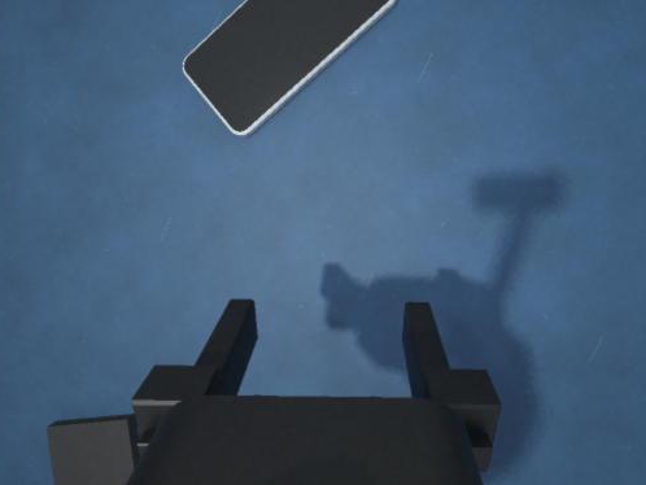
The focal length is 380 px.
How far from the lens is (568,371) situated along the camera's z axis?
0.851 ft

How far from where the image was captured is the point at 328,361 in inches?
11.59

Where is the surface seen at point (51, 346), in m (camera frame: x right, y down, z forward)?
(-0.222, 0.085, 0.342)

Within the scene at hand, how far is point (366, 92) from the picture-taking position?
0.915 feet

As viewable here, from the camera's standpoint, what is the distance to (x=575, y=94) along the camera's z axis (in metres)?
0.249

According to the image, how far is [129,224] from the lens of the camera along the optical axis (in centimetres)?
32.3

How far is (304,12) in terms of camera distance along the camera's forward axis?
0.277 metres

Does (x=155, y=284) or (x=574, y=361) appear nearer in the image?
(x=574, y=361)

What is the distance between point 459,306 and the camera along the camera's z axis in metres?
0.273

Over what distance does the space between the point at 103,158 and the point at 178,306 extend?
13.4cm

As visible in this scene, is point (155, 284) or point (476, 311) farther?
point (155, 284)

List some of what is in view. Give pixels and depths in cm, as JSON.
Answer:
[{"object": "tile", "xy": [92, 461], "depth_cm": 32.8}, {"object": "phone", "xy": [289, 29], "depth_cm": 28.0}]

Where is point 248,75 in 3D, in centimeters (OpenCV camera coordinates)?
(-5.5, -12.5, 28.8)

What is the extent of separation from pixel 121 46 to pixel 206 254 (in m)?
0.181

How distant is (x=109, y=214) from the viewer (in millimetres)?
326

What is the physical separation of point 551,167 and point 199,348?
0.297 m

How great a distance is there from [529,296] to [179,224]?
26.9 centimetres
